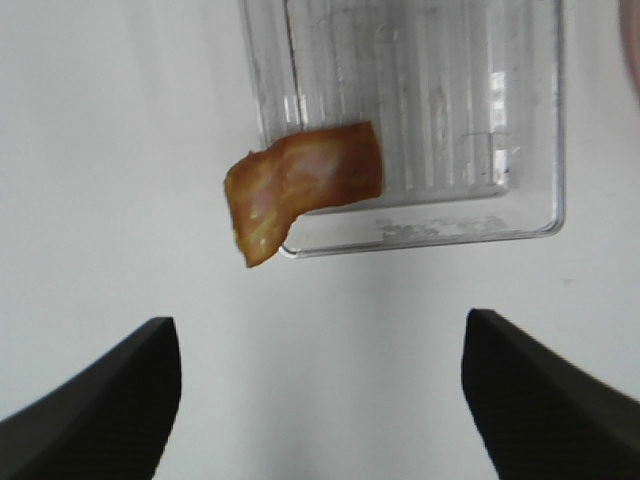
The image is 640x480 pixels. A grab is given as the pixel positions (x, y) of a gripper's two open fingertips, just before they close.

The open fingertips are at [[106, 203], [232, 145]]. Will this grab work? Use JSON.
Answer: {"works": false, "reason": "finger_hits_object"}

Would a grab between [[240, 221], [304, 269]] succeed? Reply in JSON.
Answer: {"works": false, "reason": "finger_hits_object"}

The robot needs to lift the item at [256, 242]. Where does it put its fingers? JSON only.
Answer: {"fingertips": [[241, 122], [282, 269]]}

